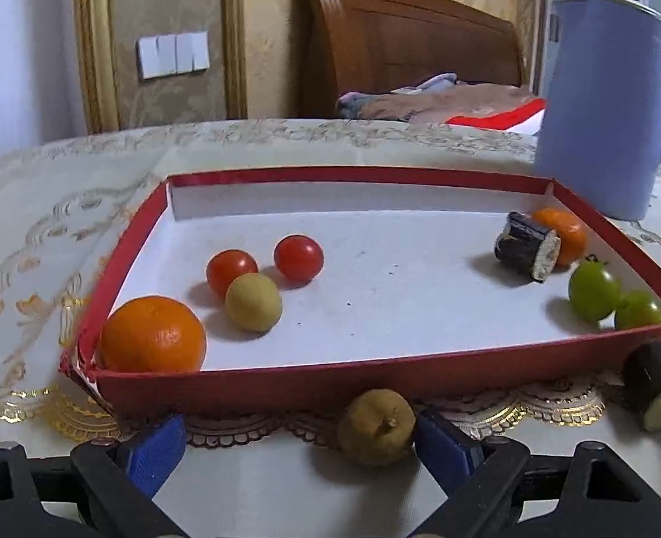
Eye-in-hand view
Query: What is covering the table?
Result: The table is covered with a pale cloth with gold decorative patterns.
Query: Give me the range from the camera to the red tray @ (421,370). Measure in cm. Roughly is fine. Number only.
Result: 16
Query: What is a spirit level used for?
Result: A spirit level is used to check whether a surface is perfectly horizontal or vertical.
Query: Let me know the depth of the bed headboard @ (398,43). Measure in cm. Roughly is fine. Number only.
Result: 137
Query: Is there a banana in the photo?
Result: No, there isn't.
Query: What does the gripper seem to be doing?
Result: It seems to be picking up or placing a small round brownish fruit.
